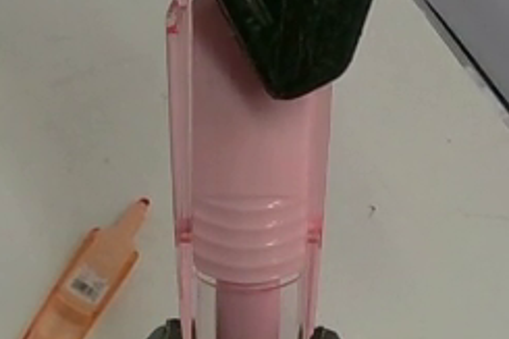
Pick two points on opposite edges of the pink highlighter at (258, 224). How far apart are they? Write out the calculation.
Real size: about 2.5 cm
Edge pixels: (176, 228), (323, 222)
Apparent size = sqrt((323 - 176)^2 + (228 - 222)^2) = 147 px
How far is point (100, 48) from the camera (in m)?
0.469
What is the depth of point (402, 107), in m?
0.564
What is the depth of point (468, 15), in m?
0.660
